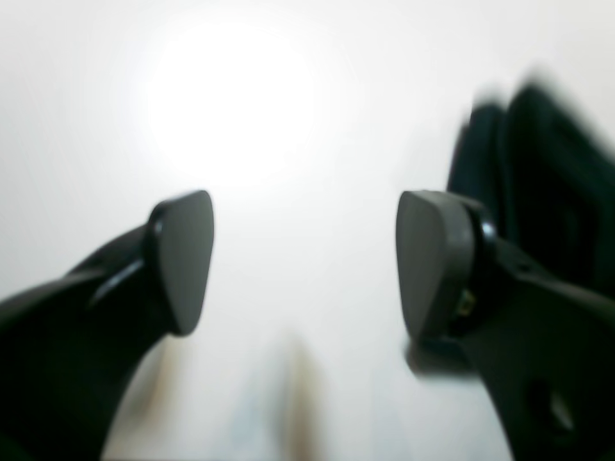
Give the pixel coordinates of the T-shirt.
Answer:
[584,212]

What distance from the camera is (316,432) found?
195 millimetres

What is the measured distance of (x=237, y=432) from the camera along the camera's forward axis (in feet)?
0.60

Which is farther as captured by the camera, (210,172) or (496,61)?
(496,61)

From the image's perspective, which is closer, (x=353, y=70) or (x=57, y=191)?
(x=57, y=191)

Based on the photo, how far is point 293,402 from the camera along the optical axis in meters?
0.19

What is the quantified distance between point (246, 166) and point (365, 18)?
0.16 m

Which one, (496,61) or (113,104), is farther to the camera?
(496,61)

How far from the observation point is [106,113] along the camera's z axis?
191 millimetres

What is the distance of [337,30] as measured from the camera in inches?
9.98

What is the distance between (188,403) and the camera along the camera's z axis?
0.582 ft

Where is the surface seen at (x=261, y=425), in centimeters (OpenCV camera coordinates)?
(-2.5, 10.6, 18.7)

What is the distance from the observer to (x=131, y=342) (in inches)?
3.00

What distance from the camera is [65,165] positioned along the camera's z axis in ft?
0.59

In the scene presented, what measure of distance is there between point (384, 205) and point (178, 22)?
174 mm

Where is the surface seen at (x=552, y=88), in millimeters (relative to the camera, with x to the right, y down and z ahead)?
(229, -133, 323)
